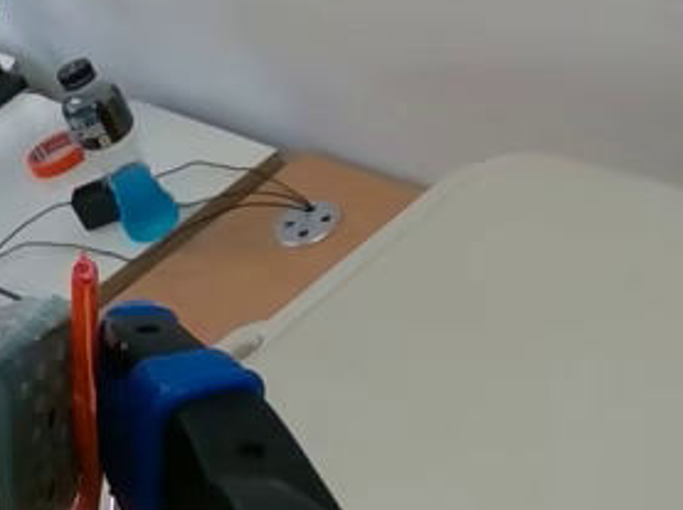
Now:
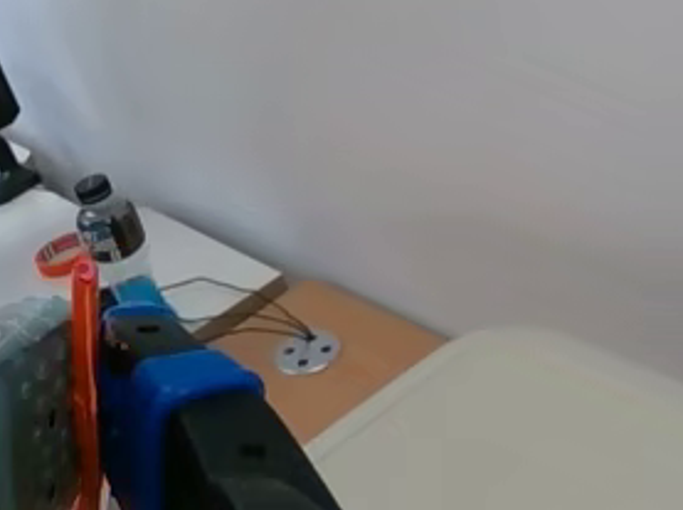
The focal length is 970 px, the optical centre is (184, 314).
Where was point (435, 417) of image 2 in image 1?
[435, 250]
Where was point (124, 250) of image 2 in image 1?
[113, 135]
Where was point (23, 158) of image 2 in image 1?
[8, 65]
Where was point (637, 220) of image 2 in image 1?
[634, 41]
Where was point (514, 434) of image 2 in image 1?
[516, 258]
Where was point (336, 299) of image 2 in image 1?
[333, 169]
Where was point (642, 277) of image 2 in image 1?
[642, 101]
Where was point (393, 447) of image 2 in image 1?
[394, 282]
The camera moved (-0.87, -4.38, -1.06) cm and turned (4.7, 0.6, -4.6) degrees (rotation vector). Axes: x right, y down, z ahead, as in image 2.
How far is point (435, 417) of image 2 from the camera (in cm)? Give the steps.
Match in image 1: (435, 250)
Lens distortion: small
With the camera's turn undone = (435, 250) rotated by (-4.7, -0.6, 4.6) degrees = (425, 349)
Shift in y = 349 - 417 = -68 px
Pixels from centre = 349 - 314 = 35 px
Depth = (focal length · move down - pixels from centre · move ahead) / shift = (970 · (-4.38) - 35 · (-1.06)) / (-68) = (-4248.6 - (-37.1)) / (-68) = -4211.5 / (-68) = 61.9 cm
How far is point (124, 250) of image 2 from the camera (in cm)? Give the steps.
Match in image 1: (113, 135)
Lens distortion: small
With the camera's turn undone = (113, 135) rotated by (-4.7, -0.6, 4.6) degrees = (115, 211)
Shift in y = 211 - 250 = -39 px
Pixels from centre = 211 - 314 = -103 px
Depth = (focal length · move down - pixels from centre · move ahead) / shift = (970 · (-4.38) - (-103) · (-1.06)) / (-39) = (-4248.6 - 109.18) / (-39) = -4357.78 / (-39) = 111.7 cm
